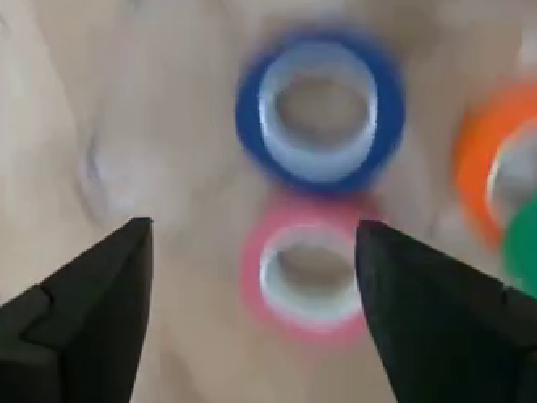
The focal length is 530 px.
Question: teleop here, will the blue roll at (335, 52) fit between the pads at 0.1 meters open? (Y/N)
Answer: Y

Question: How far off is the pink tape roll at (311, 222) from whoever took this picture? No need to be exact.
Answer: 0.22 meters

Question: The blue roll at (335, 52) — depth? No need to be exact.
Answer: 0.18 meters

